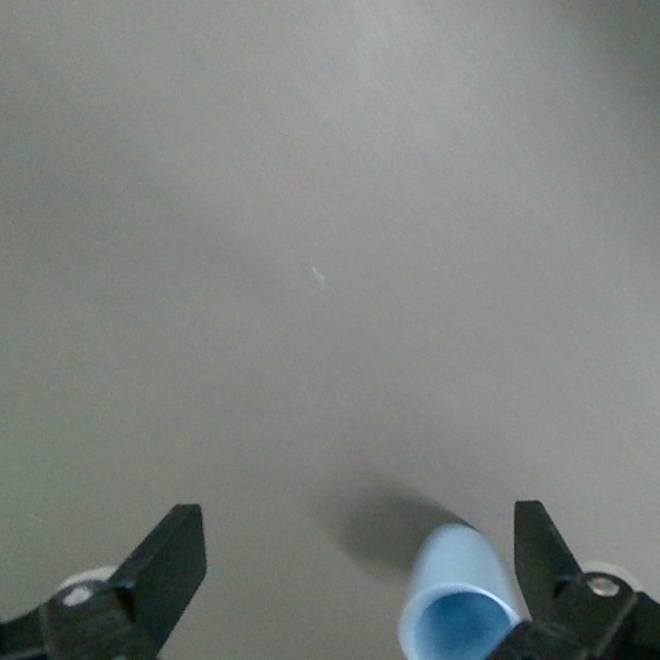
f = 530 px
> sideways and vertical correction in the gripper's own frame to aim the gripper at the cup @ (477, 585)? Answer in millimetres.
The gripper should go 63 millimetres to the right and 111 millimetres down.
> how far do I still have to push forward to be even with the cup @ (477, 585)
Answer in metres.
Around 0.163 metres forward.
